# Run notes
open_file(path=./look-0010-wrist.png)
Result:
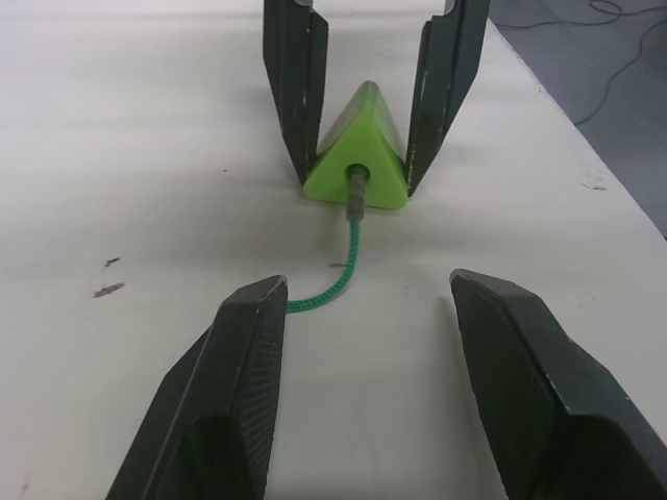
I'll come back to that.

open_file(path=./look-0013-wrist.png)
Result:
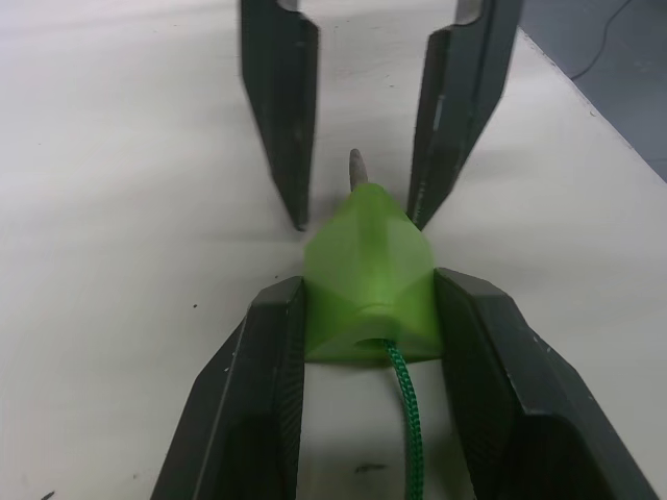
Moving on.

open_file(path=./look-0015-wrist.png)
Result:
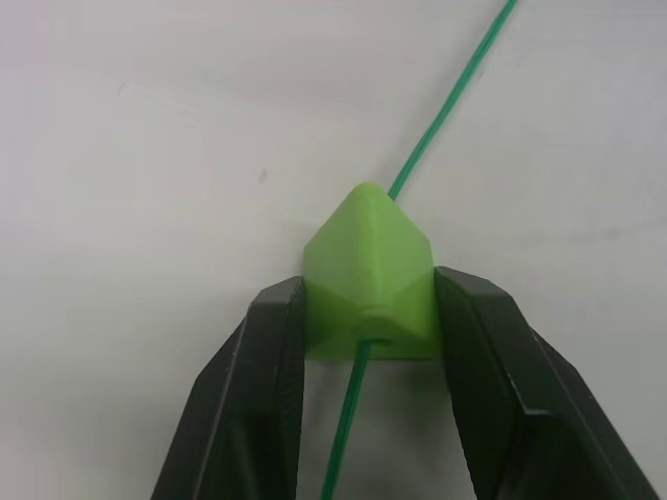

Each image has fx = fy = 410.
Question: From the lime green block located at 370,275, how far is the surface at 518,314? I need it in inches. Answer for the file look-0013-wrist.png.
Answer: roughly 1.1 inches

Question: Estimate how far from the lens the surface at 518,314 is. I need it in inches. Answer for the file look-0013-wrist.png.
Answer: I'd estimate 2.8 inches.

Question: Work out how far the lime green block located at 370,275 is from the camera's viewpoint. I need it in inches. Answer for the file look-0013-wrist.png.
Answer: Approximately 3.1 inches.

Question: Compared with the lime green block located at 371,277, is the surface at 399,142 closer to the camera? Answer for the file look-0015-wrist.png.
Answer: no

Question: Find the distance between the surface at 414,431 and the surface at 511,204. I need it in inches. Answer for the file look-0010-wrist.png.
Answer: My estimate is 3.3 inches.

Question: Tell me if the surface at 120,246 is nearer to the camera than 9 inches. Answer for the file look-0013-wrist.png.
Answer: yes

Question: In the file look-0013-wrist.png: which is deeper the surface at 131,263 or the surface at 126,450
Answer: The surface at 131,263 is further.

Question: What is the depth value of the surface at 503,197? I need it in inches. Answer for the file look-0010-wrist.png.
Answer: Estimated at 5.4 inches.

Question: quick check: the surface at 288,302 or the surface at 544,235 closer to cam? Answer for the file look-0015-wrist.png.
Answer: The closer one is the surface at 288,302.

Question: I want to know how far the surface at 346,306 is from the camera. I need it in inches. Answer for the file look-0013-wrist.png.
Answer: 3.1 inches.

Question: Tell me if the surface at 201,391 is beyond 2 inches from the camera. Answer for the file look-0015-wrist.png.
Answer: yes

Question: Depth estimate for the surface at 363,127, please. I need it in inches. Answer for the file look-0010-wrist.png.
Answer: 4.4 inches, roughly.

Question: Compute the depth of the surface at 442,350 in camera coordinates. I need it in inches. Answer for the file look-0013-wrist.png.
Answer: About 3.4 inches from the camera.

